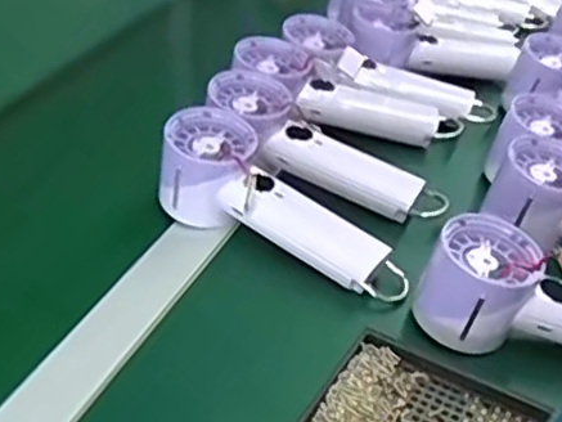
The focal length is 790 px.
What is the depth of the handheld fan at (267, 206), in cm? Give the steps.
Opposite edges: (159, 179), (406, 277)
Actual span ≈ 18.5 cm
Apparent span = √((406 - 159)² + (277 - 179)²) = 266 px
Distance = focal length · actual span / apparent span = 790 · 18.5 / 266 = 54.9 cm
